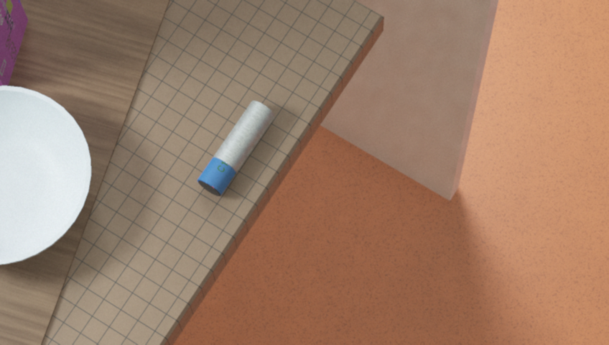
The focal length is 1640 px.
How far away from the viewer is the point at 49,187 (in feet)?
3.495

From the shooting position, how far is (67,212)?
1.048m

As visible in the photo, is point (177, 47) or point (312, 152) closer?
point (177, 47)

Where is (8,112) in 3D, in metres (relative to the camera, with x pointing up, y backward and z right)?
(0.039, -1.069, -0.193)

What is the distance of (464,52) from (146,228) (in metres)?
0.567

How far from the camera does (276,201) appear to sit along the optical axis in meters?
1.949

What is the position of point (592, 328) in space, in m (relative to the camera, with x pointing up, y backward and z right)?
(-0.179, -1.891, 0.332)

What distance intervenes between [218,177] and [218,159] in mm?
12

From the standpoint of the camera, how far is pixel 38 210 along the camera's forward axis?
106.0 centimetres

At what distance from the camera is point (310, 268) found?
6.302ft

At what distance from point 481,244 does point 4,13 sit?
3.215ft

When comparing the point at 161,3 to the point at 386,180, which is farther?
the point at 386,180

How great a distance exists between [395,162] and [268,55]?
85.2 cm

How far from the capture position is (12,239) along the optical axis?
1052mm

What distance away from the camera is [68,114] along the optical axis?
3.439 feet

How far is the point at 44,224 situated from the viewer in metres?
1.054
